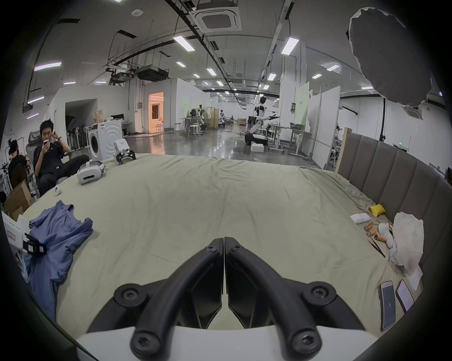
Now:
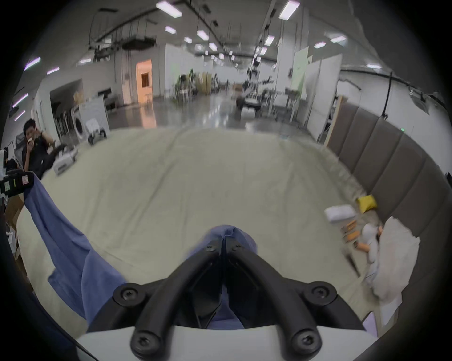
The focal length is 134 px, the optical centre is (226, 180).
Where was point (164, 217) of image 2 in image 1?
[243, 229]
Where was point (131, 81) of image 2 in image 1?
[143, 111]
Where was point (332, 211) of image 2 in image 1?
[355, 217]
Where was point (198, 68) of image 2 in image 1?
[205, 104]
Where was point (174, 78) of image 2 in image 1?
[184, 112]
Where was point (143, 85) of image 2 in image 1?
[153, 117]
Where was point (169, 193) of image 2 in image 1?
[237, 211]
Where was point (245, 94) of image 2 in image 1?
[253, 129]
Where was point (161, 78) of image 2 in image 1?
[172, 111]
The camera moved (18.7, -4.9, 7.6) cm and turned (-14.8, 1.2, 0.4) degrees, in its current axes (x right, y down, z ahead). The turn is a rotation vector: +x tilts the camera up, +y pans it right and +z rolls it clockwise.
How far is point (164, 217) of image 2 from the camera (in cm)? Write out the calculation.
In image 1: (243, 229)
Lens distortion: too large to triangulate
Depth ≈ 29.5 cm
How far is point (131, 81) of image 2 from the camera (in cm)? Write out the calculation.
In image 1: (143, 111)
Lens distortion: too large to triangulate
Depth ≈ 433.4 cm
